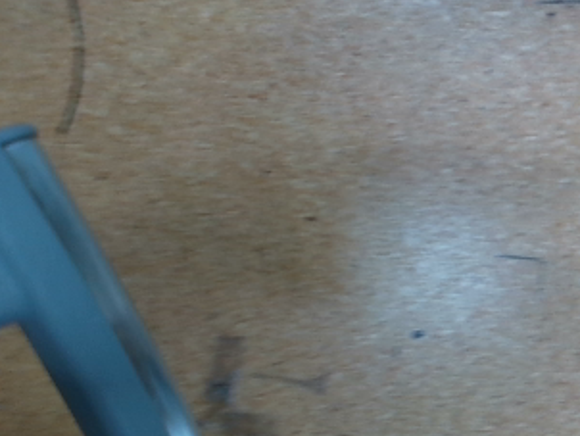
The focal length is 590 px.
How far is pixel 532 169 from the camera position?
19.9cm

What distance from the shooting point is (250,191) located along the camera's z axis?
0.216m

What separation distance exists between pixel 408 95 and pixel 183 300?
0.115 meters

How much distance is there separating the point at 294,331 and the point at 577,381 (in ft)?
0.344

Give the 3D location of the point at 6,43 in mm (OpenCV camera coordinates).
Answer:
(-102, -63, 215)

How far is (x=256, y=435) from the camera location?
0.787ft

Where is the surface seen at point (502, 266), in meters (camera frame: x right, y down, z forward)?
(0.075, 0.017, 0.208)

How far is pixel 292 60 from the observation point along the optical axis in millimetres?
203

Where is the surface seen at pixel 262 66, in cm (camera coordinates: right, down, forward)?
(-1.0, -5.3, 20.5)

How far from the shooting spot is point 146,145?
21.7 centimetres

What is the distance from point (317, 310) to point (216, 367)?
0.160 feet

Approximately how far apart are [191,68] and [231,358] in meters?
0.112

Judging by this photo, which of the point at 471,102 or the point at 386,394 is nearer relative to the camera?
the point at 471,102

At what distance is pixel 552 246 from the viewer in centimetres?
20.4

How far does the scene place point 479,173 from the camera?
0.202m

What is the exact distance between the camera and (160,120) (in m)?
0.214

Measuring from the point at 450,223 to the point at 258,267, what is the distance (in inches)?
2.85

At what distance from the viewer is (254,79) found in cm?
20.6

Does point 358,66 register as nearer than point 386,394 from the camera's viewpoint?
Yes

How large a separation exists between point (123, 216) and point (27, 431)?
0.109 meters
